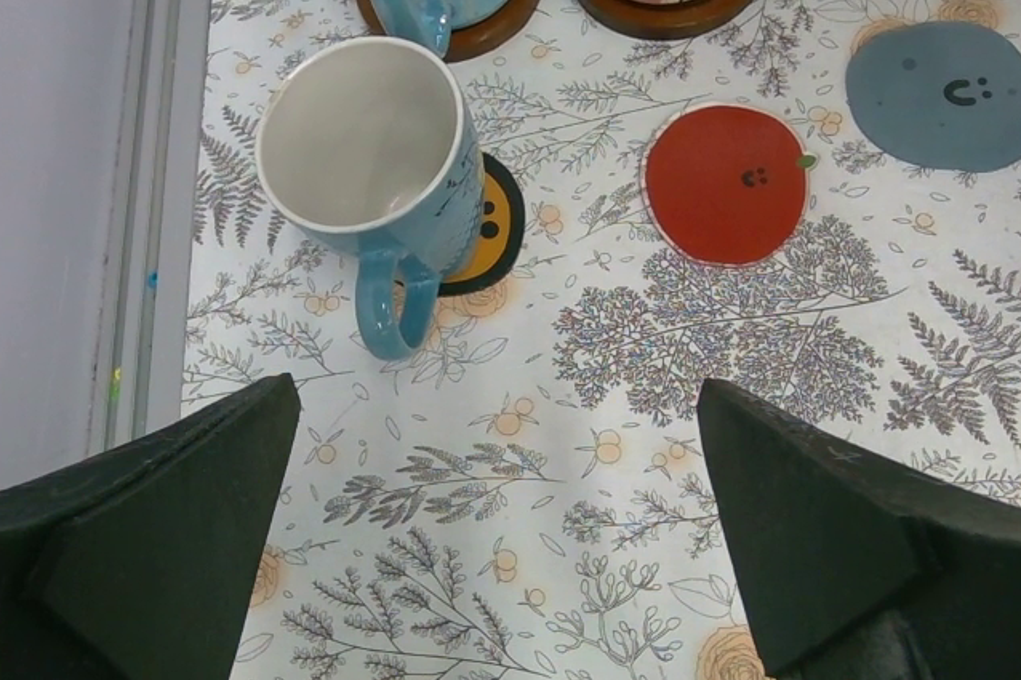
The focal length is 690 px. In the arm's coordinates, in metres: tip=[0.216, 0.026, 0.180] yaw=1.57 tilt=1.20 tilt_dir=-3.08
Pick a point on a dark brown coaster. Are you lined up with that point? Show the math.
Dark brown coaster: pixel (474, 40)
Spot straight below the gripper: (560, 467)
Error right in the image ~ -0.041 m
Error up in the image ~ 0.227 m
Image right, in the arm's axes = (cos(yaw), sin(yaw)) = (cos(1.57), sin(1.57)) = (0.001, 1.000)
Image up, in the arm's axes = (-sin(yaw), cos(yaw)) = (-1.000, 0.001)
Move = error right * image right + error up * image up = -0.041 * (0.001, 1.000) + 0.227 * (-1.000, 0.001) = (-0.227, -0.041) m
New position = tip + move = (0.216, 0.026) + (-0.227, -0.041) = (-0.011, -0.015) m
Distance to move = sqrt((-0.227)**2 + (-0.041)**2) = 0.231 m
Lined up (within 0.02 m)? 0.231 >= 0.02, so no
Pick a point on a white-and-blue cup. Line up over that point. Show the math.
White-and-blue cup: pixel (372, 173)
Spot straight below the gripper: (560, 467)
Error right in the image ~ -0.083 m
Error up in the image ~ 0.132 m
Image right, in the arm's axes = (cos(yaw), sin(yaw)) = (cos(1.57), sin(1.57)) = (0.001, 1.000)
Image up, in the arm's axes = (-sin(yaw), cos(yaw)) = (-1.000, 0.001)
Move = error right * image right + error up * image up = -0.083 * (0.001, 1.000) + 0.132 * (-1.000, 0.001) = (-0.132, -0.083) m
New position = tip + move = (0.216, 0.026) + (-0.132, -0.083) = (0.084, -0.057) m
Distance to move = sqrt((-0.132)**2 + (-0.083)**2) = 0.156 m
Lined up to begin with (within 0.02 m)? 0.156 >= 0.02, so no
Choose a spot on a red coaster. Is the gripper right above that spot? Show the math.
Red coaster: pixel (728, 160)
Spot straight below the gripper: (560, 467)
Error right in the image ~ 0.087 m
Error up in the image ~ 0.148 m
Image right, in the arm's axes = (cos(yaw), sin(yaw)) = (cos(1.57), sin(1.57)) = (0.001, 1.000)
Image up, in the arm's axes = (-sin(yaw), cos(yaw)) = (-1.000, 0.001)
Move = error right * image right + error up * image up = 0.087 * (0.001, 1.000) + 0.148 * (-1.000, 0.001) = (-0.148, 0.087) m
New position = tip + move = (0.216, 0.026) + (-0.148, 0.087) = (0.068, 0.113) m
Distance to move = sqrt((-0.148)**2 + 0.087**2) = 0.172 m
Lined up (within 0.02 m)? 0.172 >= 0.02, so no
